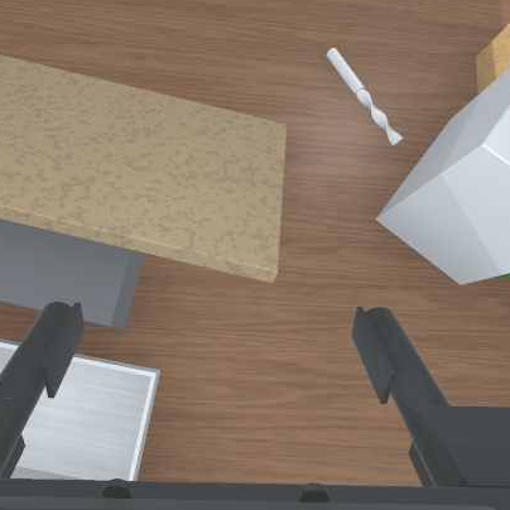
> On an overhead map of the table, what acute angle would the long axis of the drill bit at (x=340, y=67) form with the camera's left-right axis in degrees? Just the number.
58
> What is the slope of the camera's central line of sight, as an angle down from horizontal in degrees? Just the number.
74
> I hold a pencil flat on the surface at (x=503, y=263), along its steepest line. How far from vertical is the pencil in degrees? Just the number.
0
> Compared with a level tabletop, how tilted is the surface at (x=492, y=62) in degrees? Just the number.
90
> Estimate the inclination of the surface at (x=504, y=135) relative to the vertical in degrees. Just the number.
90
